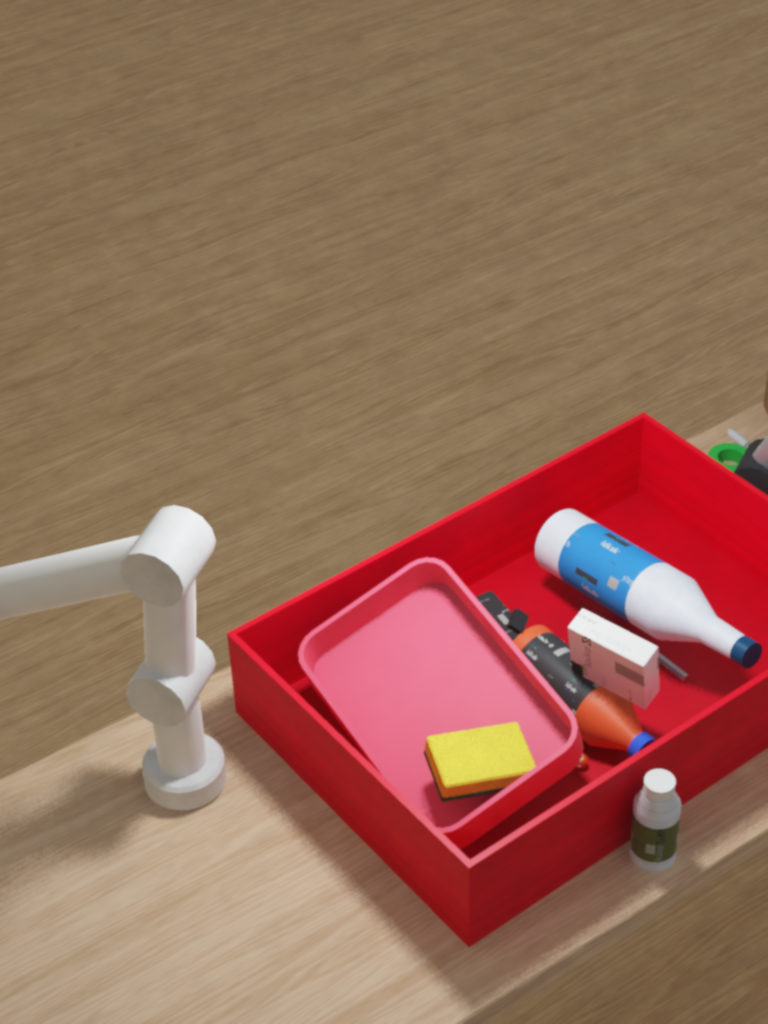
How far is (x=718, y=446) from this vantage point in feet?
7.748

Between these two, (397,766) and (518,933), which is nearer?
(518,933)

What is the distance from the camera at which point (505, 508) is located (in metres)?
2.168

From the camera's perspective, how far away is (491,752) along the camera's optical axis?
189.9 centimetres

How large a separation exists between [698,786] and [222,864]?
0.494 metres

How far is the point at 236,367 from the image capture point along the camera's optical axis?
3.694 meters

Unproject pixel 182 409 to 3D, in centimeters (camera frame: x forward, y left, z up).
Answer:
(359.5, 38.4, 19.5)

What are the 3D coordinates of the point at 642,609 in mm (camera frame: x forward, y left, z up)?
(2021, -277, -104)

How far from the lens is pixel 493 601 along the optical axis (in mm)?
2141

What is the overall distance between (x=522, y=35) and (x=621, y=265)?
1.069 metres

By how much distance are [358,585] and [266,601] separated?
1124mm

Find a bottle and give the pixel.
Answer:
(636,585)

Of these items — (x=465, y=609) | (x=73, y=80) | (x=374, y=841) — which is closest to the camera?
(x=374, y=841)

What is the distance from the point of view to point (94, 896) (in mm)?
1876

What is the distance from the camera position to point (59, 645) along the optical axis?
3113 millimetres

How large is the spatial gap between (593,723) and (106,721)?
1.214m

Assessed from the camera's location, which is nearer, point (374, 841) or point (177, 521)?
point (177, 521)

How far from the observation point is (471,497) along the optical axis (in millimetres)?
3373
